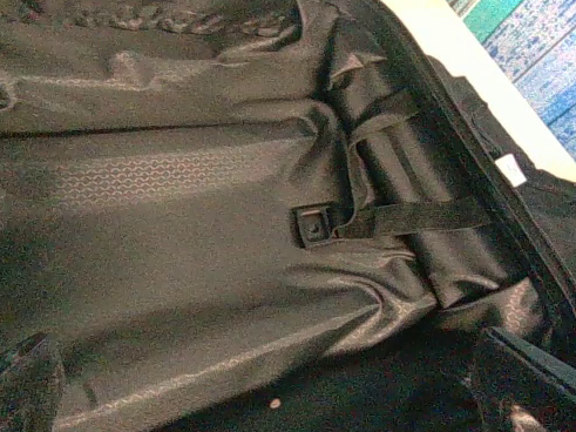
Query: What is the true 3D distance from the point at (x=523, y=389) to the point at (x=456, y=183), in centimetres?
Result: Somewhere around 25.6 centimetres.
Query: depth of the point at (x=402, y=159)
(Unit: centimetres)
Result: Its depth is about 33.4 centimetres.
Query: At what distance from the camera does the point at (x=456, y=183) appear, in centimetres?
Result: Approximately 32.0 centimetres.
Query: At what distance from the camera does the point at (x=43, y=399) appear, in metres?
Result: 0.088 metres from the camera.
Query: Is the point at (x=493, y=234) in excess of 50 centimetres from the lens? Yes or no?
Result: No
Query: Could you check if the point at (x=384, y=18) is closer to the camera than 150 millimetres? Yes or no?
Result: No
